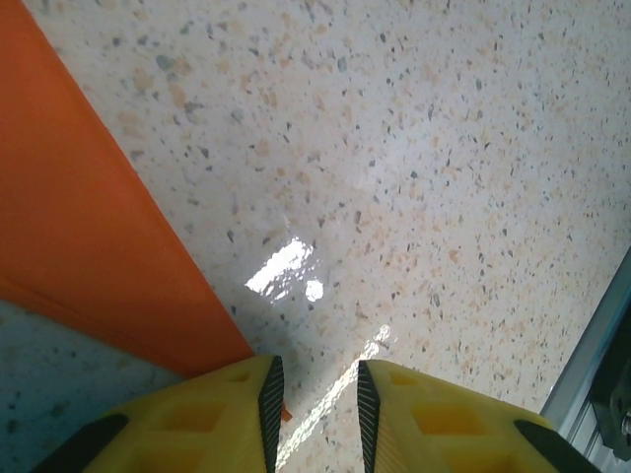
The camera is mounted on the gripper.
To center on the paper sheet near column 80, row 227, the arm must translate left.
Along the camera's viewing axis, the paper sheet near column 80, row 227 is 6.5 cm out.
